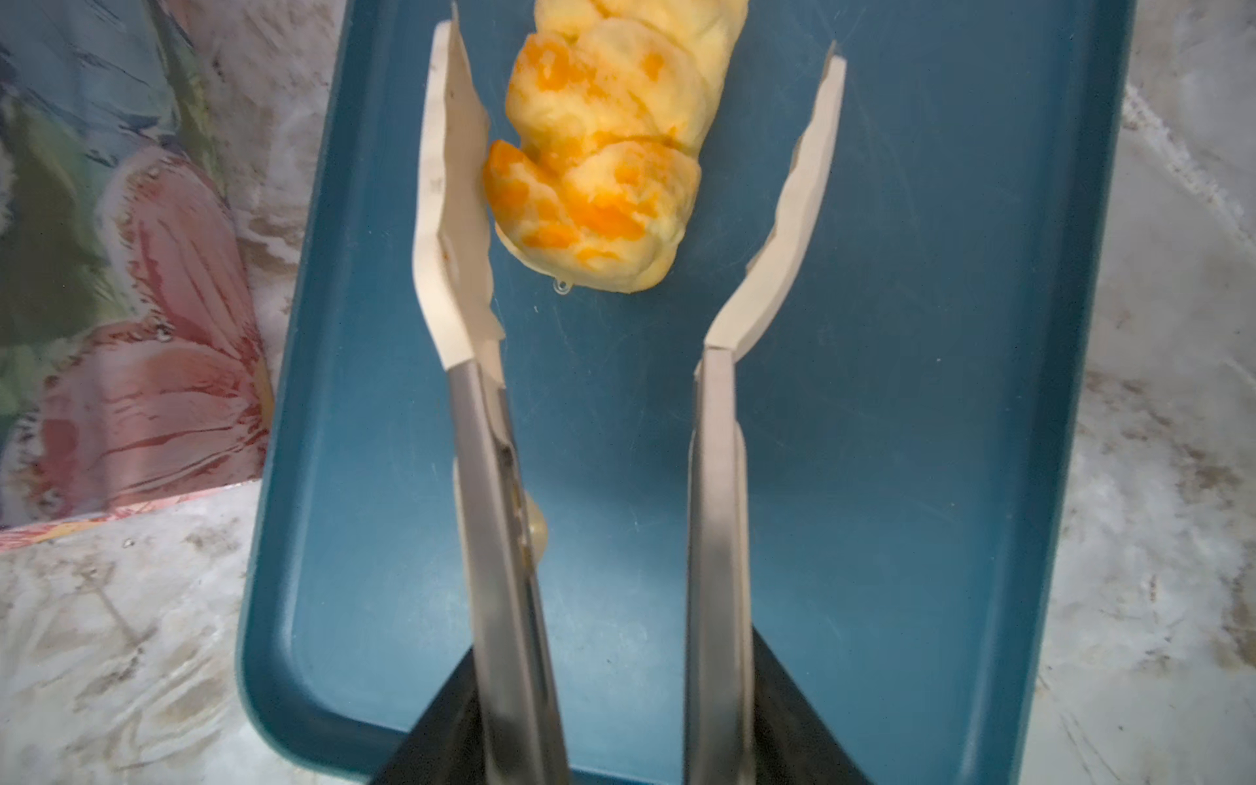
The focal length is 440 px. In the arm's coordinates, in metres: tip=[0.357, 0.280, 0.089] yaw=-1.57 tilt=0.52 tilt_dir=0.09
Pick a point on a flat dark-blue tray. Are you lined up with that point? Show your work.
Flat dark-blue tray: at (918, 407)
Going straight down, the gripper lands at: (622, 548)
Gap right in the image ≈ 0.107 m
Gap up in the image ≈ 0.047 m
Image right, in the arm's axes = (cos(yaw), sin(yaw)) = (cos(-1.57), sin(-1.57)) = (0.001, -1.000)
Image up, in the arm's axes = (-sin(yaw), cos(yaw)) = (1.000, 0.001)
Move = gap right × image right + gap up × image up = 0.107 × (0.001, -1.000) + 0.047 × (1.000, 0.001) = (0.047, -0.107) m
Target = tip + move = (0.357, 0.280) + (0.047, -0.107) = (0.404, 0.173) m
Length of the move = √(0.047² + (-0.107)²) = 0.117 m
Lined up (within 0.02 m)? 0.117 ≥ 0.02, so no
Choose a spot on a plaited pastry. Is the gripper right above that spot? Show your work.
Plaited pastry: at (606, 149)
Going straight down, the gripper lands at: (622, 548)
Gap right in the image ≈ -0.003 m
Gap up in the image ≈ 0.110 m
Image right, in the arm's axes = (cos(yaw), sin(yaw)) = (cos(-1.57), sin(-1.57)) = (0.001, -1.000)
Image up, in the arm's axes = (-sin(yaw), cos(yaw)) = (1.000, 0.001)
Move = gap right × image right + gap up × image up = -0.003 × (0.001, -1.000) + 0.110 × (1.000, 0.001) = (0.110, 0.003) m
Target = tip + move = (0.357, 0.280) + (0.110, 0.003) = (0.467, 0.283) m
Length of the move = √(0.110² + 0.003²) = 0.110 m
Lined up (within 0.02 m)? 0.110 ≥ 0.02, so no
